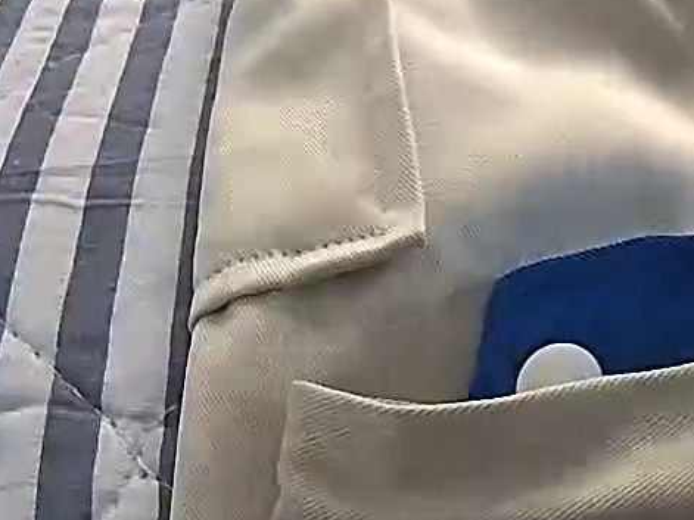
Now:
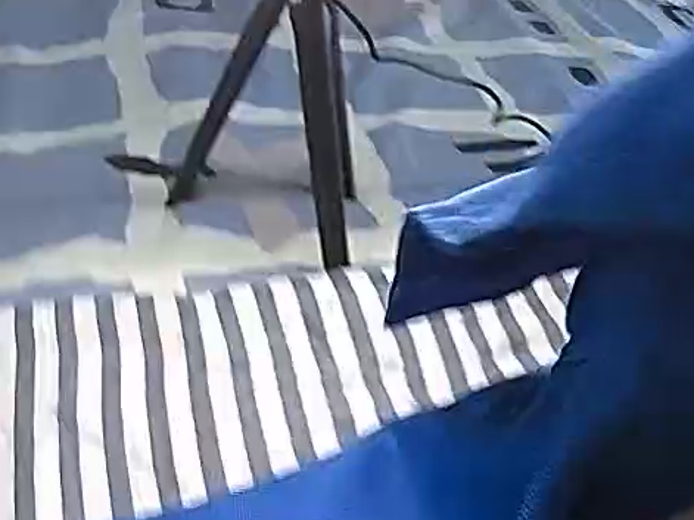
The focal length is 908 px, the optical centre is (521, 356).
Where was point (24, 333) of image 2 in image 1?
out of view
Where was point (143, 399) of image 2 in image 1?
out of view
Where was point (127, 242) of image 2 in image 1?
out of view
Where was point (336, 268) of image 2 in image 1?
out of view
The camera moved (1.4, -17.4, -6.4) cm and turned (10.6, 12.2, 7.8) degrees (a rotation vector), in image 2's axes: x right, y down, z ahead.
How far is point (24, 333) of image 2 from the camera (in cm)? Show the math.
Same point in image 1: out of view, so can't triangulate
Depth by eye ≈ 39.1 cm
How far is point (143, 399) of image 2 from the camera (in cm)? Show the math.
Same point in image 1: out of view, so can't triangulate
Depth by eye ≈ 39.6 cm
